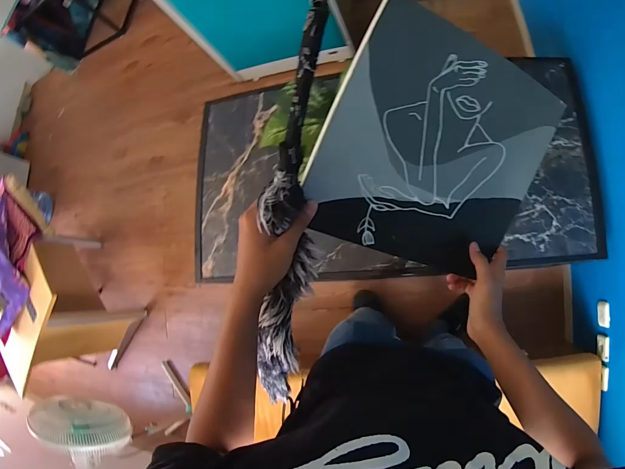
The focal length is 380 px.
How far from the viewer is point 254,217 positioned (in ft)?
1.34

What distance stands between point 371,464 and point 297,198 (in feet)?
0.90

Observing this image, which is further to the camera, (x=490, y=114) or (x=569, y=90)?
(x=569, y=90)

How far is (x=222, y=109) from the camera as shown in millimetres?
1263

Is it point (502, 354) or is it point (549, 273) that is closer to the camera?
point (502, 354)

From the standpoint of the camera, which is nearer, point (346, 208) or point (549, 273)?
point (346, 208)

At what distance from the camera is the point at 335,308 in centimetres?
154.6

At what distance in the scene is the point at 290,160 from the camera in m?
0.38

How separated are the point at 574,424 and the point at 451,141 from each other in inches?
15.97

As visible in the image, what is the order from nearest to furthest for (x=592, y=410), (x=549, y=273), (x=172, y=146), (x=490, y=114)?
1. (x=490, y=114)
2. (x=592, y=410)
3. (x=549, y=273)
4. (x=172, y=146)

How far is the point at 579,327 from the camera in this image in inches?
42.56

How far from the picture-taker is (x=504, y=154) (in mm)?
442

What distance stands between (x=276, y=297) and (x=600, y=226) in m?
0.89

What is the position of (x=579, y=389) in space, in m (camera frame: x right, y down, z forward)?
(0.734, 0.450, 0.791)

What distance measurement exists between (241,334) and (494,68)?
448 mm

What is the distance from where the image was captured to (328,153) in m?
0.42

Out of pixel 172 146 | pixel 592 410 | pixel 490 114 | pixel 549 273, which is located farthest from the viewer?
pixel 172 146

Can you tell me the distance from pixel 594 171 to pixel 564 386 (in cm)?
61.5

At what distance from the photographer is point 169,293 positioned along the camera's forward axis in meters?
1.89

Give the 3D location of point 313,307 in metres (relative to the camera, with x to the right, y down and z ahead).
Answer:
(0.000, 0.308, 1.559)

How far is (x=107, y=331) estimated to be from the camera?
207.7 centimetres

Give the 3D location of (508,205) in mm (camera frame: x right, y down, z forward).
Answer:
(273, -42, 472)

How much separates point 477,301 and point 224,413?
0.35 m
